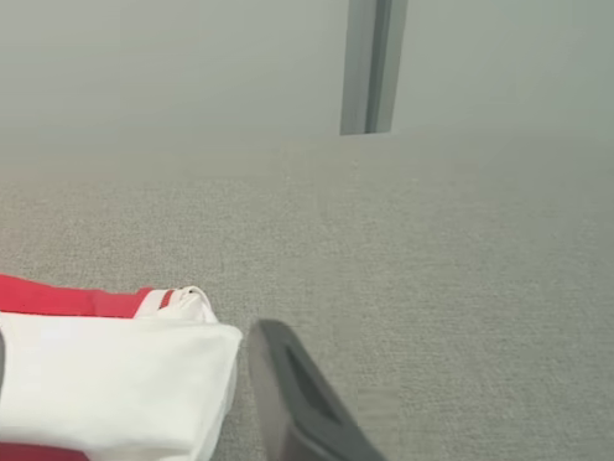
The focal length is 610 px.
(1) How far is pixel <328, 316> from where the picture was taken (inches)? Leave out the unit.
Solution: 13
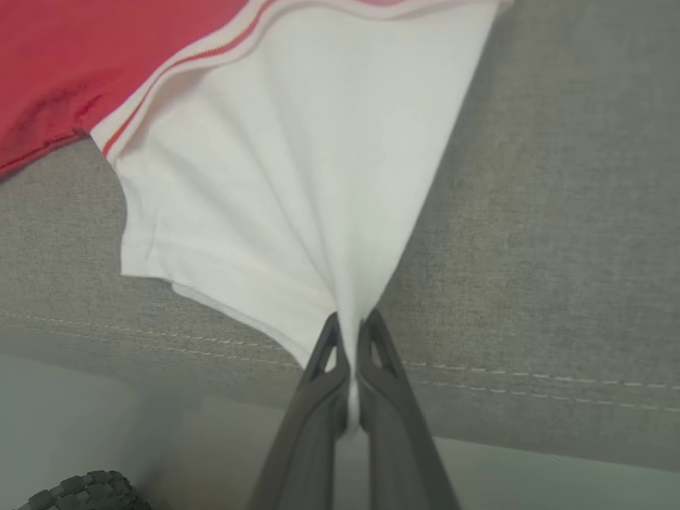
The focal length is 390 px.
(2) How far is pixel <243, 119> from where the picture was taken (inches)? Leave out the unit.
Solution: 6
